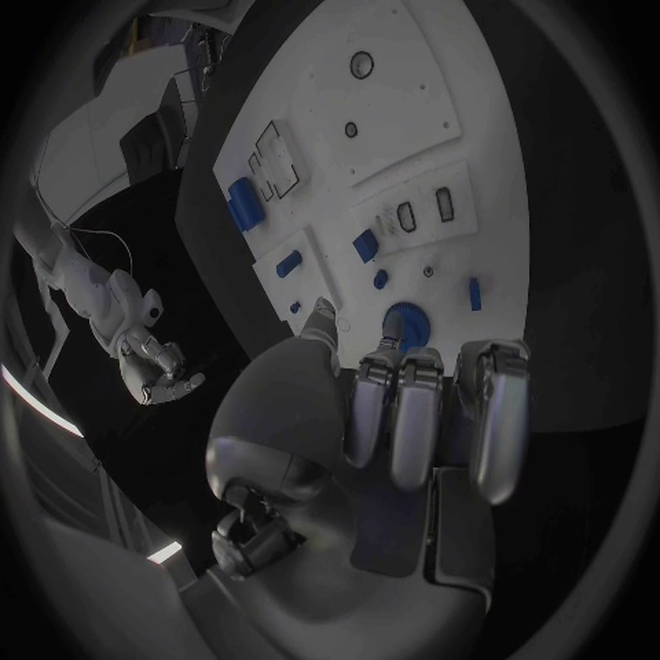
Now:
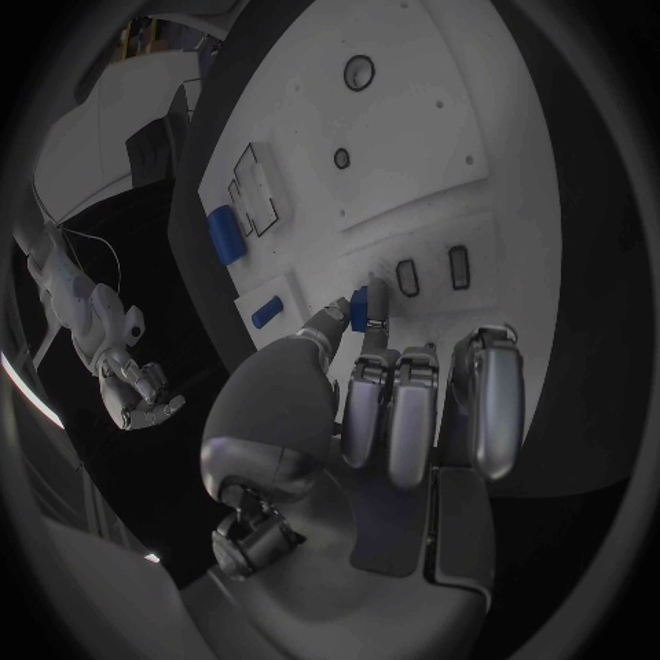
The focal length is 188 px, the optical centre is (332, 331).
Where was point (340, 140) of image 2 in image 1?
[349, 116]
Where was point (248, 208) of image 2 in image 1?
[268, 176]
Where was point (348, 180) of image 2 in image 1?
[356, 146]
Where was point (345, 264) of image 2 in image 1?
[356, 212]
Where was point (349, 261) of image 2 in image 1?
[360, 209]
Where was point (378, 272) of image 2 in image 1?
[383, 215]
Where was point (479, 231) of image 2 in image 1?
[457, 175]
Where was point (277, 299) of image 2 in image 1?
[296, 252]
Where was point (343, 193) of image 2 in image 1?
[352, 156]
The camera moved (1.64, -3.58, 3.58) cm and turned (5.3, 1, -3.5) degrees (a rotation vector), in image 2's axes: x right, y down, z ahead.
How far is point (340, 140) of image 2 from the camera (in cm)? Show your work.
Match in image 1: (349, 116)
Lens distortion: too large to triangulate
Depth: about 10.5 cm
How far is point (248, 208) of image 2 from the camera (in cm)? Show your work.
Match in image 1: (268, 176)
Lens distortion: too large to triangulate
Depth: about 17.4 cm
